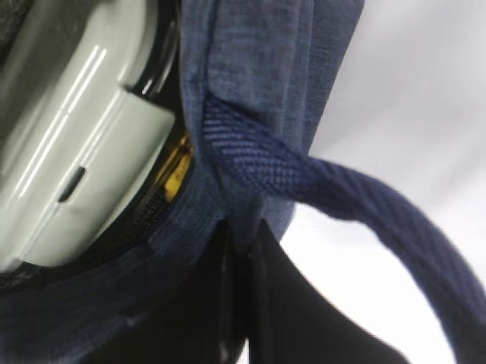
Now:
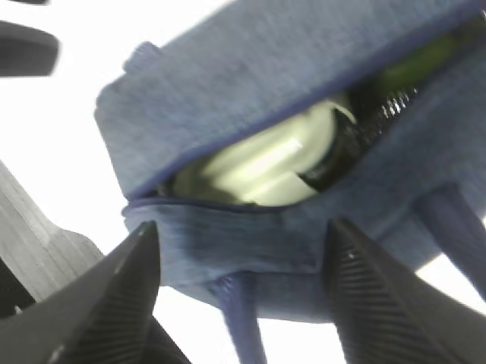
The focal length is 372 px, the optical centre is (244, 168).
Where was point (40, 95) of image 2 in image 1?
out of view
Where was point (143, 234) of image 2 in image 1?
on the gripper
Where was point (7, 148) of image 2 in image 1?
out of view
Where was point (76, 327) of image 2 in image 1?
on the gripper
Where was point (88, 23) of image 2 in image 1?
out of view
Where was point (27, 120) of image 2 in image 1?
out of view
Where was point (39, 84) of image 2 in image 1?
out of view
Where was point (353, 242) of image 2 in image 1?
on the gripper
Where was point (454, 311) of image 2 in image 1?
on the gripper
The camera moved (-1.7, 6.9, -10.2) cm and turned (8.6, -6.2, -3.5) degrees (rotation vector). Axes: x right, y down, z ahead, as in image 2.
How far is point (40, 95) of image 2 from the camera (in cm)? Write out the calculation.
Match in image 1: out of view, so can't triangulate
Estimated depth ~ 46.6 cm
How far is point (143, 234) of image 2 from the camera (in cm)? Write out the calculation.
Match in image 1: it moves with the camera, so can't triangulate
Estimated depth ~ 10.4 cm
